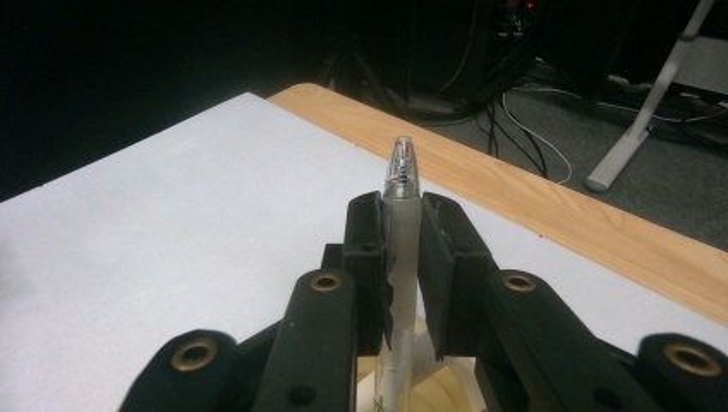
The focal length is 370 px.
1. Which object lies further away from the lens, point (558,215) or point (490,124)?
point (490,124)
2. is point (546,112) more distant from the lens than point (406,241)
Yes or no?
yes
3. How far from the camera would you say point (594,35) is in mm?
1390
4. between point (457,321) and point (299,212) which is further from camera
point (299,212)
